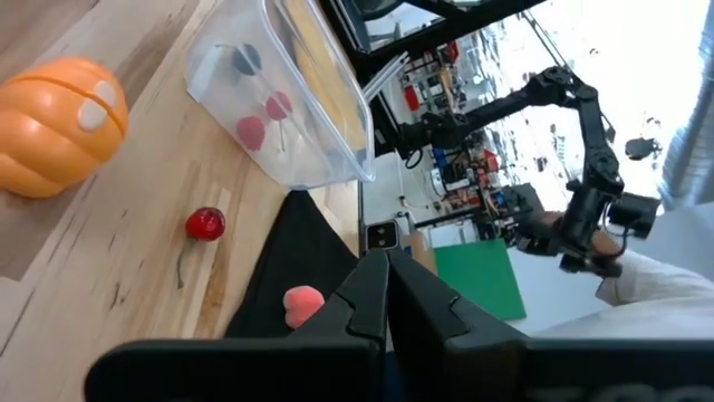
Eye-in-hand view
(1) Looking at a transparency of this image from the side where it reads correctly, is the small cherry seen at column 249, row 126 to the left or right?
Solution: left
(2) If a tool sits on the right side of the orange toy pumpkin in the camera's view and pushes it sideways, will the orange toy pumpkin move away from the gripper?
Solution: yes
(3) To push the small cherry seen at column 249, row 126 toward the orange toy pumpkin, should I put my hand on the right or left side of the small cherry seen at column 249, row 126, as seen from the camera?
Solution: right
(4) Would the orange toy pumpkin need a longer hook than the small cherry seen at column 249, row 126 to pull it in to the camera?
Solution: no
